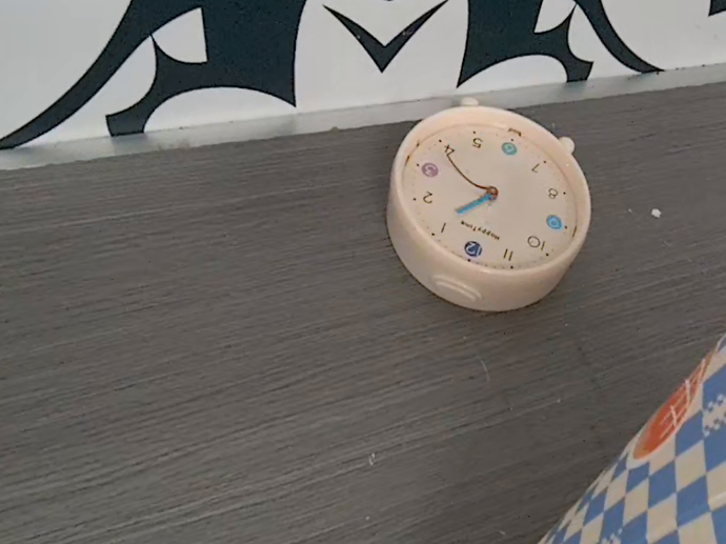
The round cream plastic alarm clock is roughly 12 cm across.
